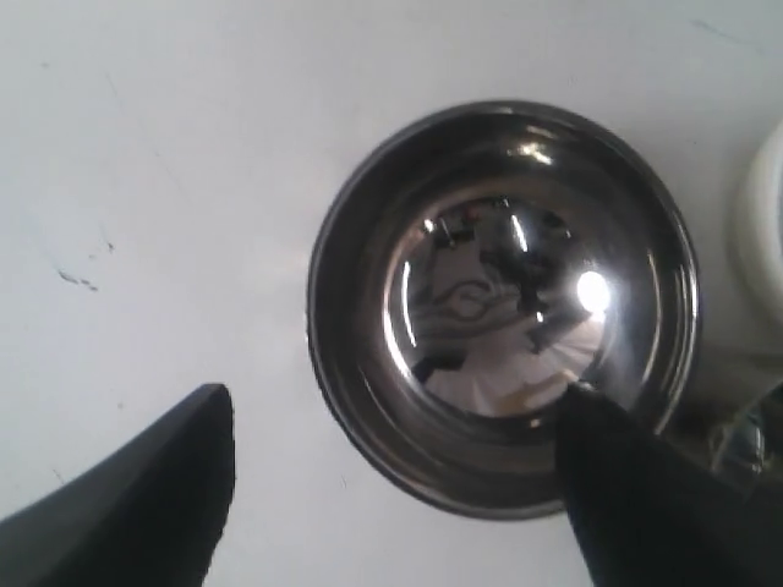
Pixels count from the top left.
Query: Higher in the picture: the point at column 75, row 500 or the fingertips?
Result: The fingertips
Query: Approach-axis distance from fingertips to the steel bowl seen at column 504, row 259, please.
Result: 0.079 m
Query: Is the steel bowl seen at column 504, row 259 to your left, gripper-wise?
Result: No
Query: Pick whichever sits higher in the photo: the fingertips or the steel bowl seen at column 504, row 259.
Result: The steel bowl seen at column 504, row 259
